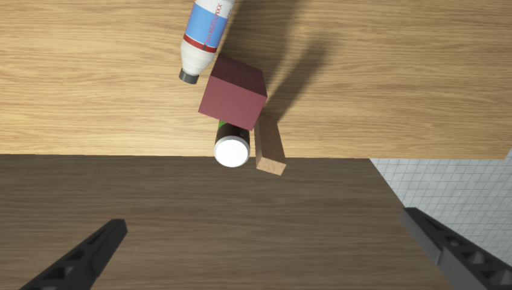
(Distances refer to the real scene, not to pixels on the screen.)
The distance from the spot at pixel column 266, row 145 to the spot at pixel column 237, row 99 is 0.09 metres.
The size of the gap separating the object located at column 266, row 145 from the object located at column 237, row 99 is 0.03 metres.
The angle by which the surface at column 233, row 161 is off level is 0 degrees.
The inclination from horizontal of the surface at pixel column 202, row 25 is 7 degrees.
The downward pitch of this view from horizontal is 59 degrees.
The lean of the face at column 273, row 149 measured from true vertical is 0 degrees.
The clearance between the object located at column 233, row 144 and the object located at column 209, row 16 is 0.07 metres.
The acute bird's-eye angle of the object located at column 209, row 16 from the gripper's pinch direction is 62 degrees.
